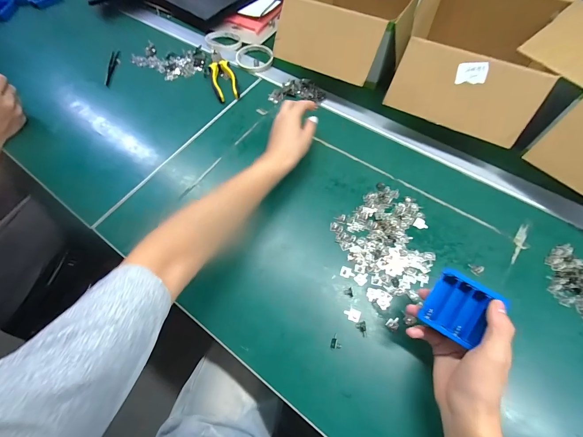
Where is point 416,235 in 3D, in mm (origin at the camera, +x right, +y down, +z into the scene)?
(193, 27, 430)

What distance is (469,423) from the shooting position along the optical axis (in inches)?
10.33

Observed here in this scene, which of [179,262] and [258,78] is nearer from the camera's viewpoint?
[179,262]

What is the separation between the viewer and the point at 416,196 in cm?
46.2

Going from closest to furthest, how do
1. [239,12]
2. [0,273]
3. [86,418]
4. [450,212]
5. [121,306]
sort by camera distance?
[86,418] → [121,306] → [450,212] → [0,273] → [239,12]

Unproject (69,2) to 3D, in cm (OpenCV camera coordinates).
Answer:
(-60.5, -58.9, 75.8)

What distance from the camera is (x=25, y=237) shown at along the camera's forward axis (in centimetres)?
63.2

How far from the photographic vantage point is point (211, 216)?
341 millimetres

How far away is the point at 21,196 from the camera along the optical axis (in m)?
0.611

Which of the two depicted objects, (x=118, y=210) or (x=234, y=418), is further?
(x=118, y=210)

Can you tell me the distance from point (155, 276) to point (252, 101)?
424 mm

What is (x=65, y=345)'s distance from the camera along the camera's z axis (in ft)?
0.655

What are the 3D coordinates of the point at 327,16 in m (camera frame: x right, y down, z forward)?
(0.067, -0.384, 0.526)

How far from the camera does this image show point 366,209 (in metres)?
0.449

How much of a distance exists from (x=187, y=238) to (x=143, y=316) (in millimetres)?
98

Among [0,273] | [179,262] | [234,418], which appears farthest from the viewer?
[0,273]

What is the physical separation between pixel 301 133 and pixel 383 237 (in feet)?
0.702

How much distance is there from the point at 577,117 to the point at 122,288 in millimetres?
601

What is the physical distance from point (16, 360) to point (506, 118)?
2.003 ft

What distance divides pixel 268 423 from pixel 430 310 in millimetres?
357

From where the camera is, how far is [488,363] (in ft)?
0.871

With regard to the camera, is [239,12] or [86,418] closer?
[86,418]

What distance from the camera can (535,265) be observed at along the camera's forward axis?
1.321ft
